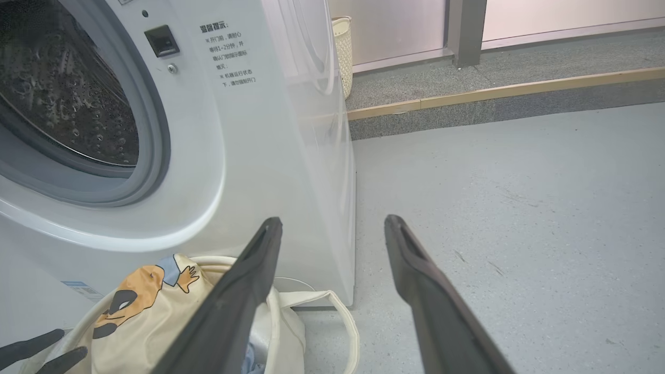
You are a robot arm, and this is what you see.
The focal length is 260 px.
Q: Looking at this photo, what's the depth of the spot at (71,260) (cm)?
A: 44.4 centimeters
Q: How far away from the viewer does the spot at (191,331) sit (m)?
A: 0.063 meters
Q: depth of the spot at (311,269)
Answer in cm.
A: 39.8 centimeters
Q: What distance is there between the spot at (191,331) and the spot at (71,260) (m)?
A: 0.576 meters
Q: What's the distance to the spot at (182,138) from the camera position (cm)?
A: 28.4 centimeters
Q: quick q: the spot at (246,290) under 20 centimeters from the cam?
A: yes
